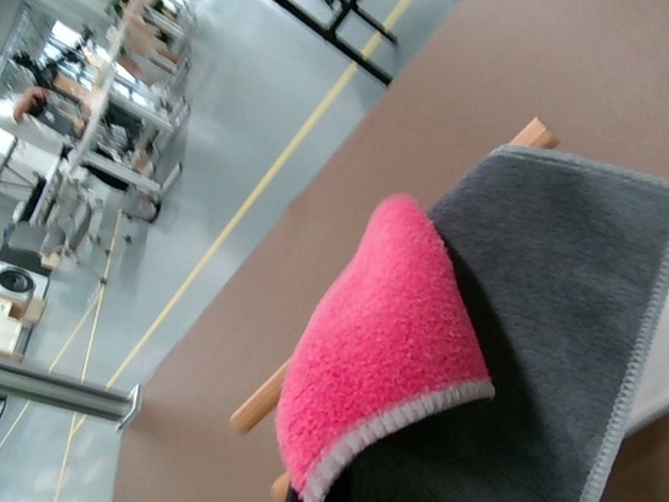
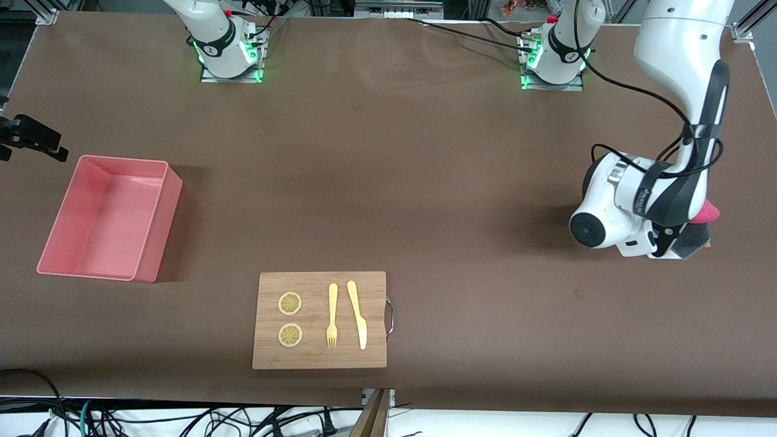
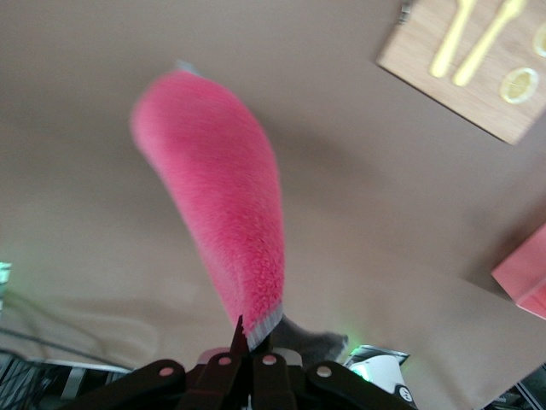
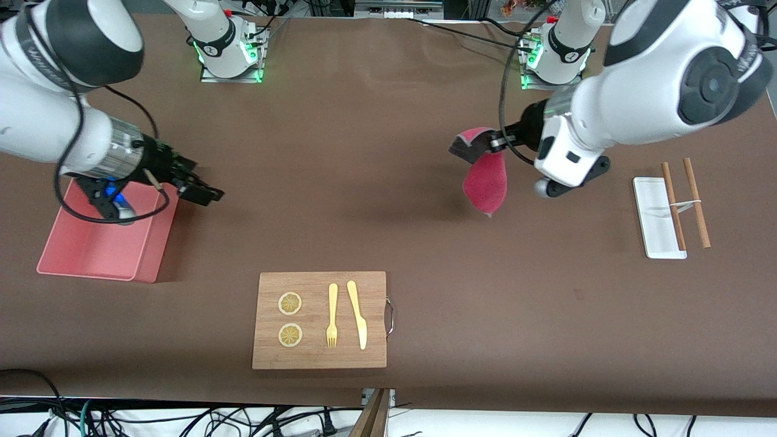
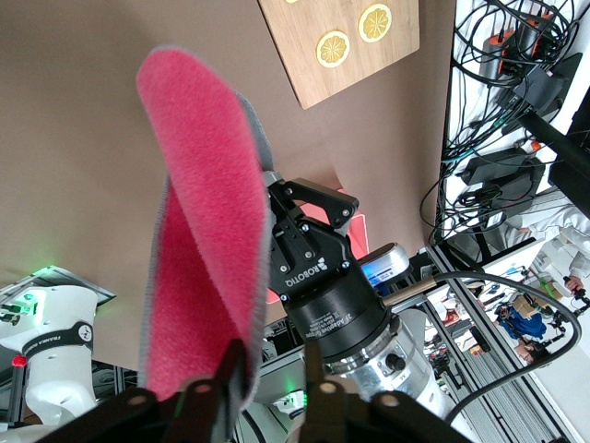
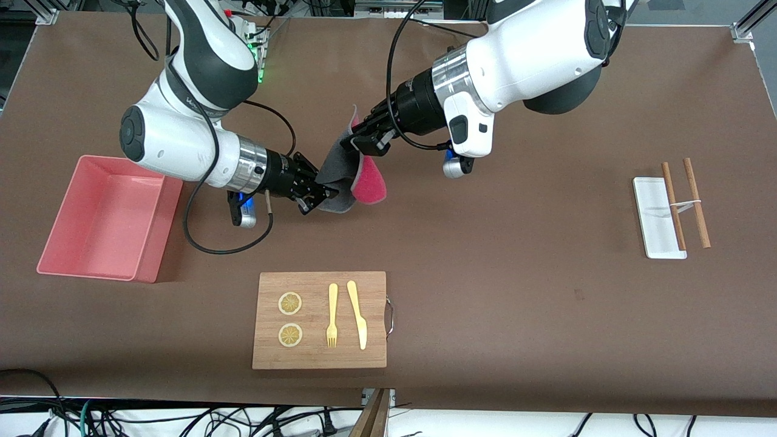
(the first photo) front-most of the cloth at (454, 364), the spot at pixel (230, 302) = the cloth at (454, 364)
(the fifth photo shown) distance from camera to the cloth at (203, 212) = 176 mm
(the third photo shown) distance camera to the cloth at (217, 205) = 160 mm
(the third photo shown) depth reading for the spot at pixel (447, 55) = 527 mm
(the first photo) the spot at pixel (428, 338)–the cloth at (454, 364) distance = 10 mm
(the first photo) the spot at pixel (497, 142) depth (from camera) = 450 mm
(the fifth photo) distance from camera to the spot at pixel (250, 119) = 235 mm
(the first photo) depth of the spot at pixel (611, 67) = 385 mm
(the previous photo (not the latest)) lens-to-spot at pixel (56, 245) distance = 733 mm
